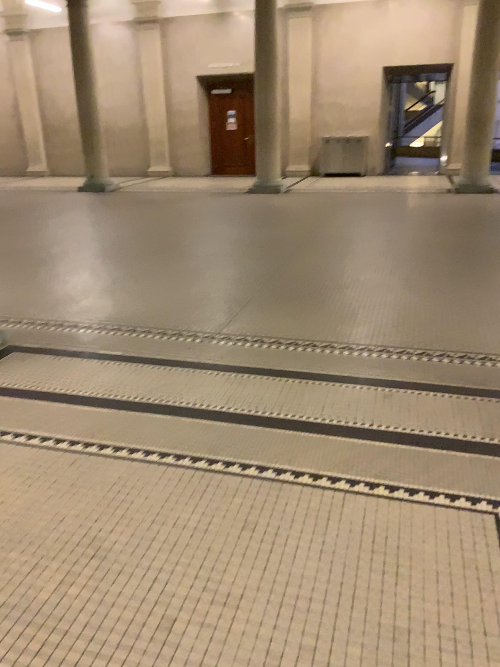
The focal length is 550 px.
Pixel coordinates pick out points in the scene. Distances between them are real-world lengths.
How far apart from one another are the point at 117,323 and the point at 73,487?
2.09 metres

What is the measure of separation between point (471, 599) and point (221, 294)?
11.3 ft

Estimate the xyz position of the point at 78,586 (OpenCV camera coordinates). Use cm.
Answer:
(-58, 88, 188)

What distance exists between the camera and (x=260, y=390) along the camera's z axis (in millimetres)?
3217

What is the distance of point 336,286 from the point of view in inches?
197

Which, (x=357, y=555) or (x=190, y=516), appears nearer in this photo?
(x=357, y=555)

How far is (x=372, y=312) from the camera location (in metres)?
4.41

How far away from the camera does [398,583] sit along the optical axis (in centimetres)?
186

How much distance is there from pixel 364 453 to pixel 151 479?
3.21ft

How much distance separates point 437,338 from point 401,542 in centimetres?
214

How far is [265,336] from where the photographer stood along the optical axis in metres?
4.05

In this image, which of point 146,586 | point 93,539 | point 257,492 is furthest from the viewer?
point 257,492

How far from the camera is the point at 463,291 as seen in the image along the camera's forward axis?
15.4 ft

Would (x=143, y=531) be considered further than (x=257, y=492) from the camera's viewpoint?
No

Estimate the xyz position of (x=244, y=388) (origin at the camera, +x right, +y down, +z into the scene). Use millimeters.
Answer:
(-24, 364, 3252)

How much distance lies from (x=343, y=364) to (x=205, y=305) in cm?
156

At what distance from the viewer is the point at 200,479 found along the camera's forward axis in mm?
2396

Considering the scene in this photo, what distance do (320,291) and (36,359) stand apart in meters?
2.42

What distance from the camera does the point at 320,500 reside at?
224 centimetres

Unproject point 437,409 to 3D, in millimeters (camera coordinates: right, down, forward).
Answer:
(1003, 440, 2949)

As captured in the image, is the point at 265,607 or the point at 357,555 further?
the point at 357,555

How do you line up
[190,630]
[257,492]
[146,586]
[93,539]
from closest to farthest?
[190,630], [146,586], [93,539], [257,492]

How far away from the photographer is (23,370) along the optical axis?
11.7 feet
